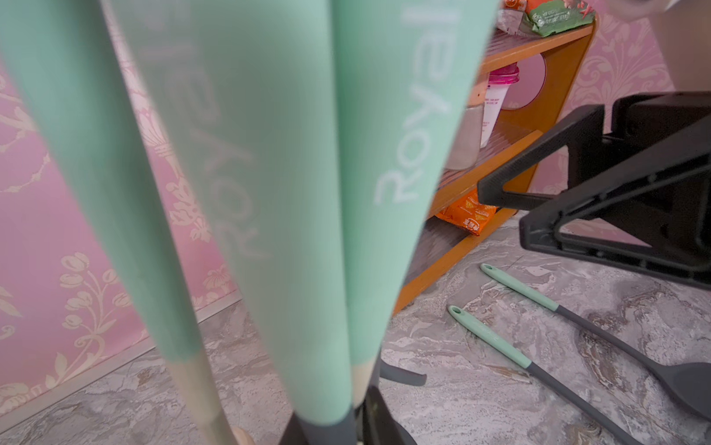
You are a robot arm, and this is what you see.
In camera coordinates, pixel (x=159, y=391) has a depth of 33.7 centimetres.
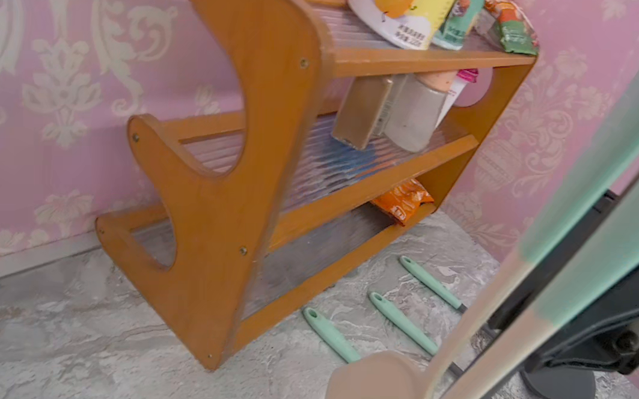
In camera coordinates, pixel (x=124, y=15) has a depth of 36.9 centimetres.
